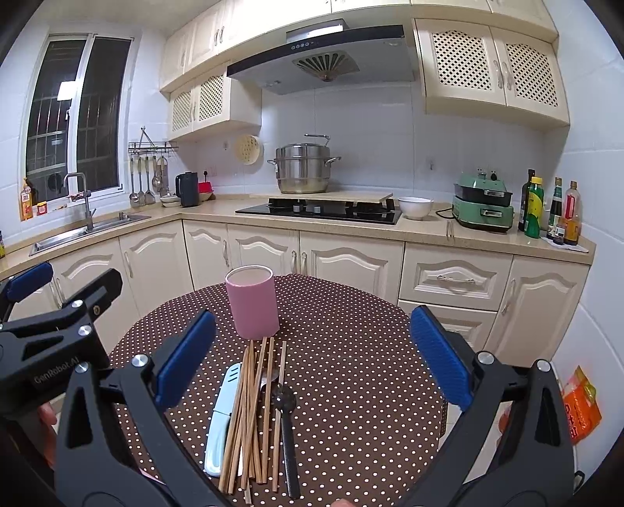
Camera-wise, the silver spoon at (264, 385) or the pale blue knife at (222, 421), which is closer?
the pale blue knife

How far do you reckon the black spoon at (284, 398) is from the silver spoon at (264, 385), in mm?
approx. 35 millimetres

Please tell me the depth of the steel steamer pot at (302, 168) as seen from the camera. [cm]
approx. 111.2 centimetres

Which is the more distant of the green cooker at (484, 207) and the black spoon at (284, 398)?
the green cooker

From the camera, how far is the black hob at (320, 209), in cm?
approx. 100.3 centimetres

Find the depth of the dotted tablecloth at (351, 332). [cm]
approx. 40.1 centimetres

